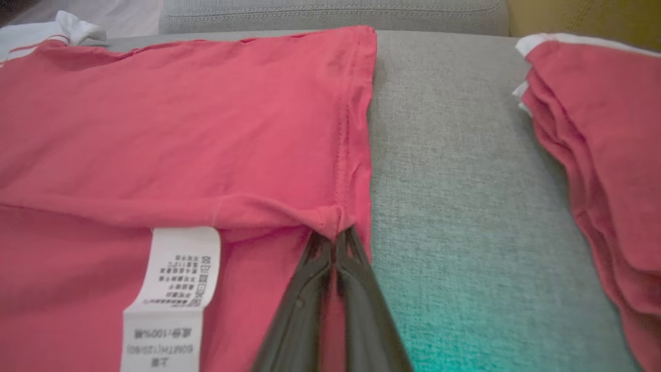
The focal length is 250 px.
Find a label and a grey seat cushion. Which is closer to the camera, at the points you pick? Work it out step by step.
Label: pixel (182, 304), depth ≈ 8.3 cm
Grey seat cushion: pixel (189, 16), depth ≈ 35.9 cm
Compare the depths: 8.3 < 35.9
Closer: label
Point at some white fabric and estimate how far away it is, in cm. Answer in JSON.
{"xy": [69, 30], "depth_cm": 22.0}
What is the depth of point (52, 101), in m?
0.167
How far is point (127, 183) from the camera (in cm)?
11.9
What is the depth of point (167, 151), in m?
0.130
